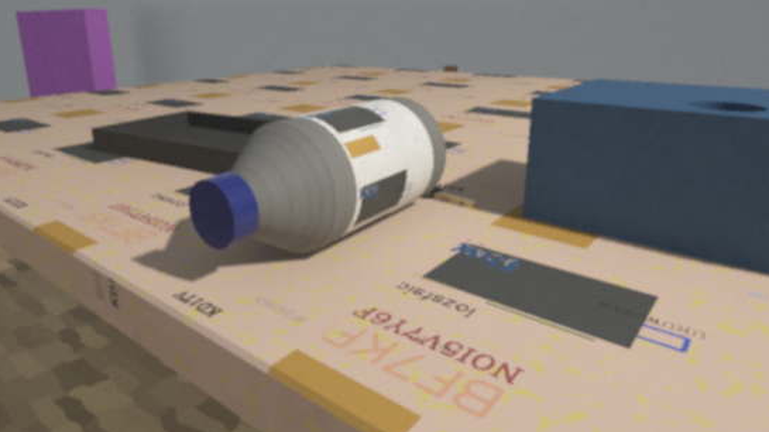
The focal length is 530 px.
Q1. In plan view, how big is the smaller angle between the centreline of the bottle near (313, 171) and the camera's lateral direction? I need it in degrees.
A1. 55

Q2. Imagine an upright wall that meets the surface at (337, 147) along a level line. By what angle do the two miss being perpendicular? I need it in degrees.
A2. 48

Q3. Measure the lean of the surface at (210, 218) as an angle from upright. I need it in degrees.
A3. 0

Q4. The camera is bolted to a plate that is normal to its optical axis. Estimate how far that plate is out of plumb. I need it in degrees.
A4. 21

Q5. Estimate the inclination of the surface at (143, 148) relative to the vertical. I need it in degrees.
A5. 0

